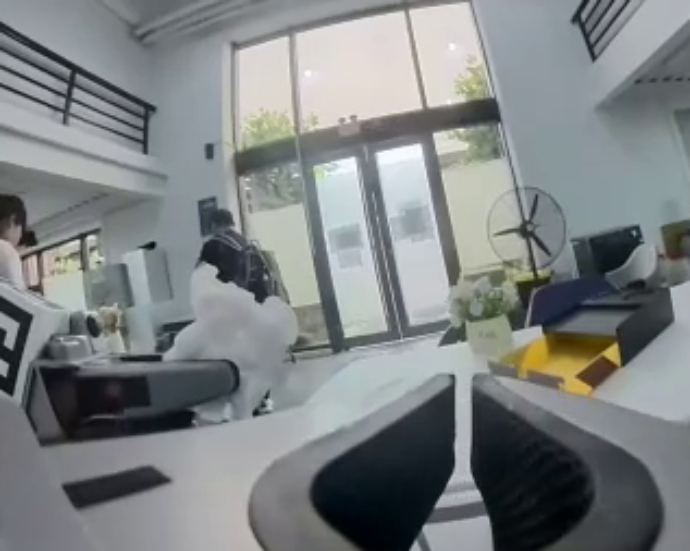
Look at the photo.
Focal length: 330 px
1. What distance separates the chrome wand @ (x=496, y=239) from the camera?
Not found.
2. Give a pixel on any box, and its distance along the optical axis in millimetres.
(x=597, y=332), 495 mm
